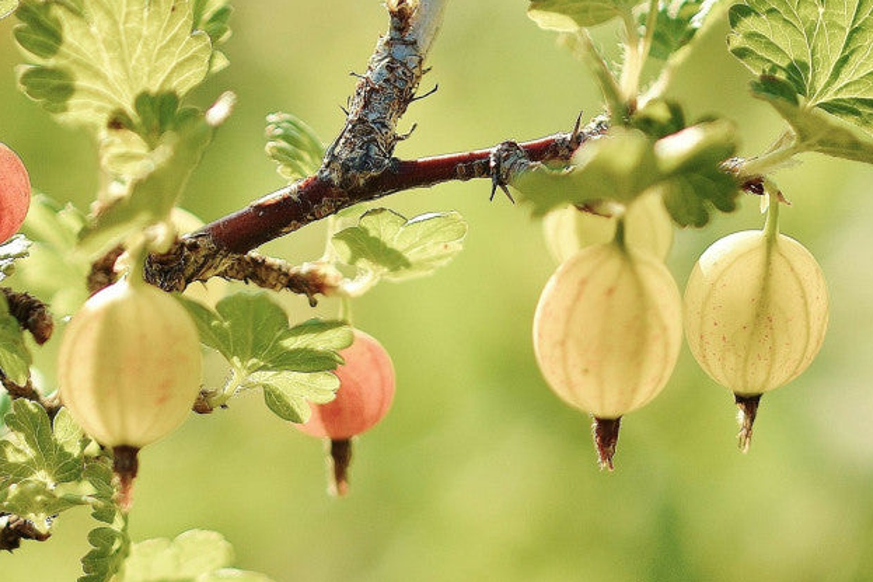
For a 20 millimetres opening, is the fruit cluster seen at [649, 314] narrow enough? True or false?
False

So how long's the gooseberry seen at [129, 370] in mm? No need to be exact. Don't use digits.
Twenty-three millimetres

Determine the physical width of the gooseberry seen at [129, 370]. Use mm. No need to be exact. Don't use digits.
Fourteen millimetres

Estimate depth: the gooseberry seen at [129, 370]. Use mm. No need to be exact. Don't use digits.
One hundred sixty-three millimetres

